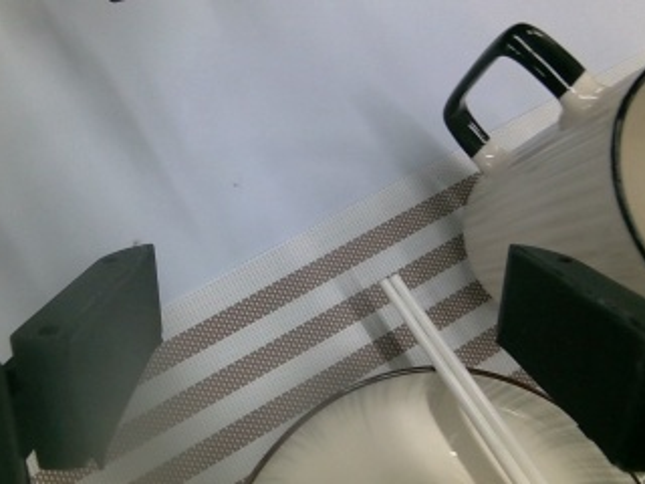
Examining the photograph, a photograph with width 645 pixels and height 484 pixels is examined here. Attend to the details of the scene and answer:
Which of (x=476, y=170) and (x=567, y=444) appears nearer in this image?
(x=567, y=444)

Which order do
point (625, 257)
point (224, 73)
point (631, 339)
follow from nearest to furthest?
point (631, 339) → point (625, 257) → point (224, 73)

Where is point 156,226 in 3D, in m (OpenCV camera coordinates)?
(-0.078, -0.007, 0.199)

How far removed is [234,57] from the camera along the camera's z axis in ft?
0.713

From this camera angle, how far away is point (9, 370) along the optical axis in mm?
60

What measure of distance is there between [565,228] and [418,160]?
91 mm

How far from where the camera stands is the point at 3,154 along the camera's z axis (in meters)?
0.193

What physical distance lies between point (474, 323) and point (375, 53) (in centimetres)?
14.4

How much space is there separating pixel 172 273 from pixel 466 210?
0.462 ft

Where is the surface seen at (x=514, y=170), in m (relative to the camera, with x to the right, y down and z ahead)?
(0.075, -0.028, 0.178)

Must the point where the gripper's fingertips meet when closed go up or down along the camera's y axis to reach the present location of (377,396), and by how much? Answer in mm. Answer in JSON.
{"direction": "down", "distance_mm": 57}

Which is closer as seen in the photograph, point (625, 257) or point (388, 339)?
point (625, 257)

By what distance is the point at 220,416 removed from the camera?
190mm

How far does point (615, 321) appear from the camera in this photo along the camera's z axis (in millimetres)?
71

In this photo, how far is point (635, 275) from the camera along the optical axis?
12.7 centimetres

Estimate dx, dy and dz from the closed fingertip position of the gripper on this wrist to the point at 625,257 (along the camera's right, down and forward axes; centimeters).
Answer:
(8.3, -0.2, 1.4)

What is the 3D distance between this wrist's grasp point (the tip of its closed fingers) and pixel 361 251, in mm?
99

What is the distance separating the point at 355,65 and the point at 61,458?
21.2cm

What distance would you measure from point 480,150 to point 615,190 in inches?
3.22

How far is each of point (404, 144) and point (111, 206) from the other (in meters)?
0.145

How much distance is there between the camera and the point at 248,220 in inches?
8.09

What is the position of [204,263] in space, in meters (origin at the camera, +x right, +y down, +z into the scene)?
(-0.055, 0.010, 0.199)

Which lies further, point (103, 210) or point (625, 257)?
point (103, 210)

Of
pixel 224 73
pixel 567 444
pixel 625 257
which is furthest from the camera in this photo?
pixel 224 73

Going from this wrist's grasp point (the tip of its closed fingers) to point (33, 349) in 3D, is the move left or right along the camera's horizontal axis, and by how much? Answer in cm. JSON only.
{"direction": "left", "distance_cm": 4.1}

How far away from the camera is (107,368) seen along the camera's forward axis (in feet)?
0.235

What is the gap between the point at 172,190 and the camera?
0.202 m
